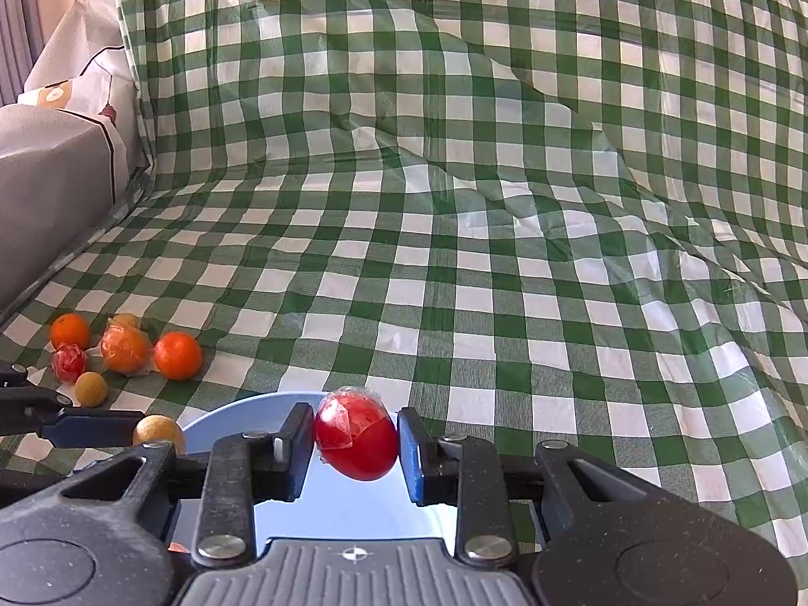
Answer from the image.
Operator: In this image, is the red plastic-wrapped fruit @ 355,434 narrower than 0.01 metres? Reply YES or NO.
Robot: NO
